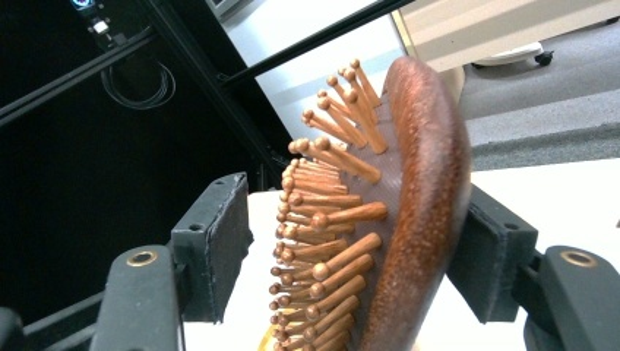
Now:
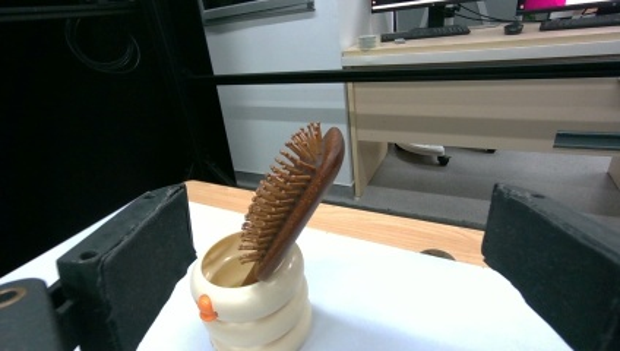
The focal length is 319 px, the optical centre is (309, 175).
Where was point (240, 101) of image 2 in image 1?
[284, 84]
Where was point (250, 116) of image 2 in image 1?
[300, 95]
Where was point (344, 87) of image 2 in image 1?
[390, 20]
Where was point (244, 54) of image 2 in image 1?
[269, 33]
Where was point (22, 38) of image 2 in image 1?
[73, 106]
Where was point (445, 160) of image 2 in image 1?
[546, 57]
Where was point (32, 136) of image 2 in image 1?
[115, 191]
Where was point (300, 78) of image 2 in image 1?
[335, 31]
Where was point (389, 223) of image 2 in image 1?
[532, 180]
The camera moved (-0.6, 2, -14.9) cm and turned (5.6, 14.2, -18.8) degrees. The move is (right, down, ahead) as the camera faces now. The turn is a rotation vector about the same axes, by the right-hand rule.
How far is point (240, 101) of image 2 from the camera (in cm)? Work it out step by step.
Match in image 1: (284, 84)
Lens distortion: small
With the camera's turn undone = (284, 84) rotated by (-5.6, -14.2, 18.8) degrees = (231, 97)
Parallax in x = 231 - 240 = -9 px, too small to triangulate
Depth by eye ≈ 169.8 cm
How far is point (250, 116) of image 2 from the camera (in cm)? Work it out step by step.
Match in image 1: (300, 95)
Lens distortion: small
With the camera's turn undone = (300, 95) rotated by (-5.6, -14.2, 18.8) degrees = (243, 114)
Parallax in x = 243 - 250 = -7 px, too small to triangulate
Depth by eye ≈ 171.0 cm
